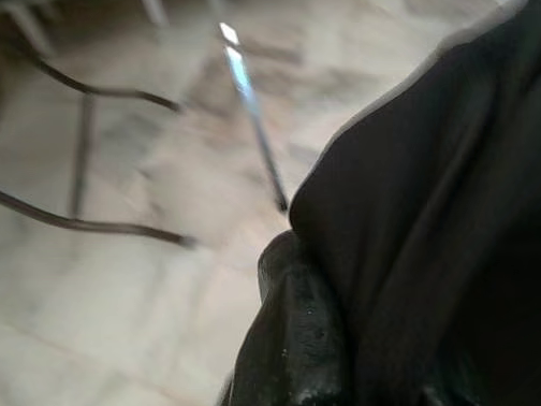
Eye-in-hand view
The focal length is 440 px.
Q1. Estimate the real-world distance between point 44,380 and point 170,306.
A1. 10.4 in.

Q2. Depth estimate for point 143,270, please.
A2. 36.4 in.

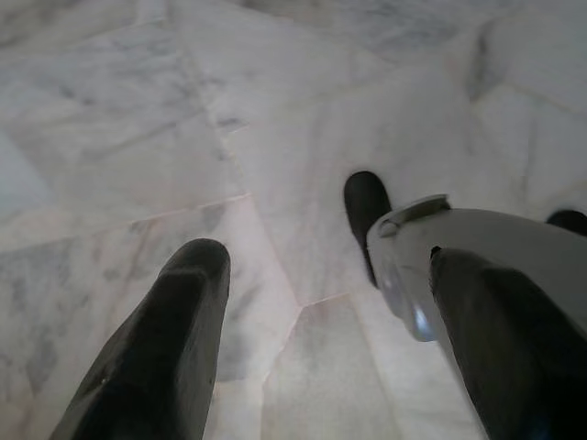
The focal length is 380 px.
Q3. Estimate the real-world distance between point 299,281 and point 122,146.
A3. 15.2 in.

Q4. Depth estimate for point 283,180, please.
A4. 24.5 in.

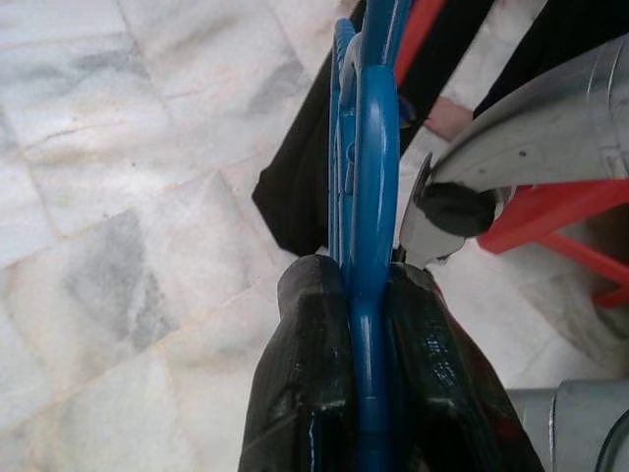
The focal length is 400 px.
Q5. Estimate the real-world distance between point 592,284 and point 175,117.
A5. 38.9 in.

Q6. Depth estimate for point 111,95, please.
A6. 32.7 in.

